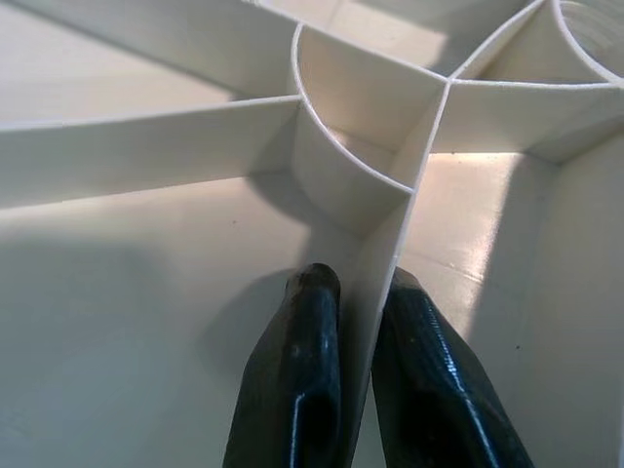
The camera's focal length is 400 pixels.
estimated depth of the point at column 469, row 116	107 mm
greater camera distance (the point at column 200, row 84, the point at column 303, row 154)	the point at column 200, row 84
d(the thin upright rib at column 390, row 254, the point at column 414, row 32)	103 mm
